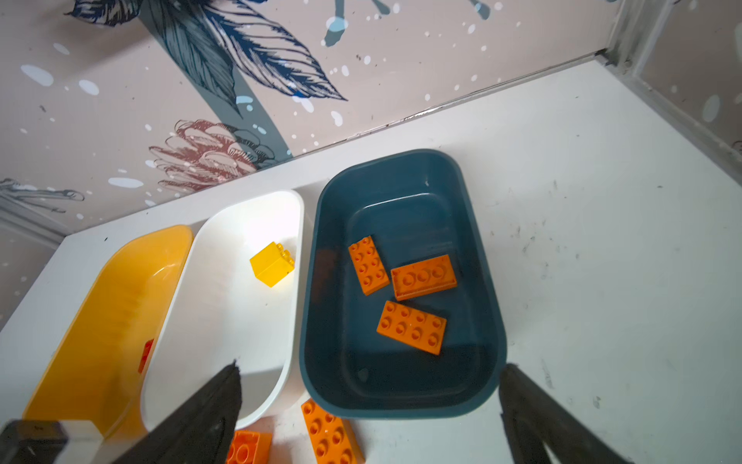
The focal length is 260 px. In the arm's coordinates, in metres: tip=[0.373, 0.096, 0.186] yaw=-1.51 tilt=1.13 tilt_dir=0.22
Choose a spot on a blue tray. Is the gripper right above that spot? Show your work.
Blue tray: at (402, 410)
Going straight down, the gripper lands at: (420, 406)
Offset right in the picture ≈ -0.013 m
Offset up in the picture ≈ -0.001 m
Picture right, in the arm's axes = (cos(yaw), sin(yaw)) = (cos(-1.51), sin(-1.51)) = (0.061, -0.998)
Picture up, in the arm's axes = (-sin(yaw), cos(yaw)) = (0.998, 0.061)
Move = offset right × picture right + offset up × picture up = -0.013 × (0.061, -0.998) + (-0.001) × (0.998, 0.061) = (-0.002, 0.013) m
New position = tip + move = (0.373, 0.096) + (-0.002, 0.013) = (0.371, 0.109) m
Length of the move = √((-0.002)² + 0.013²) = 0.013 m
Lined up (within 0.02 m)? 0.013 < 0.02, so yes
